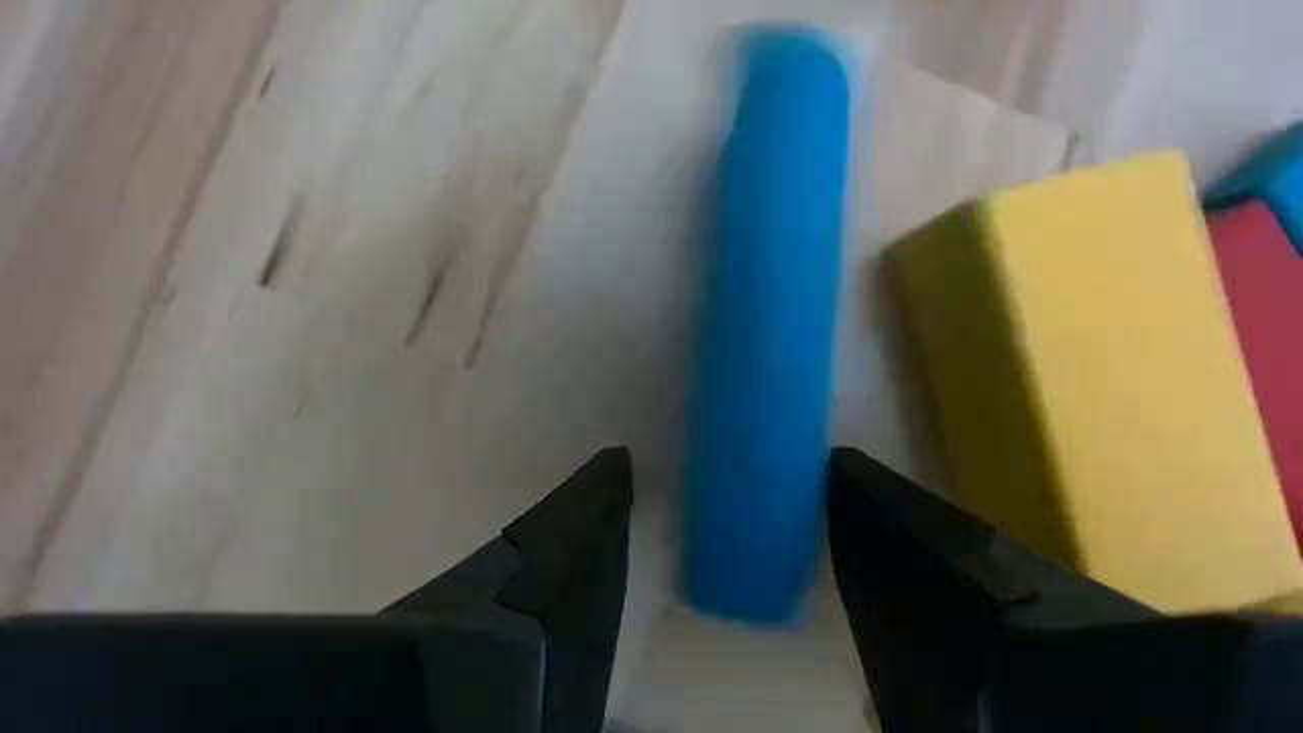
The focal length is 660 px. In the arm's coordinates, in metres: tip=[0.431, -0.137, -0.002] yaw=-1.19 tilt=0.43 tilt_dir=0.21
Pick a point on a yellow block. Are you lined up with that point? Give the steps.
Yellow block: pixel (1059, 387)
Where the gripper would land: (723, 482)
Gap right in the image ≈ 0.038 m
Gap up in the image ≈ 0.015 m
Image right, in the arm's axes = (cos(yaw), sin(yaw)) = (cos(-1.19), sin(-1.19)) = (0.372, -0.928)
Image up, in the arm's axes = (-sin(yaw), cos(yaw)) = (0.928, 0.372)
Move = gap right × image right + gap up × image up = 0.038 × (0.372, -0.928) + 0.015 × (0.928, 0.372) = (0.028, -0.030) m
Target = tip + move = (0.431, -0.137) + (0.028, -0.030) = (0.459, -0.167) m
Distance to move = √(0.028² + (-0.030)²) = 0.041 m
Lined up (within 0.02 m)? 0.041 ≥ 0.02, so no
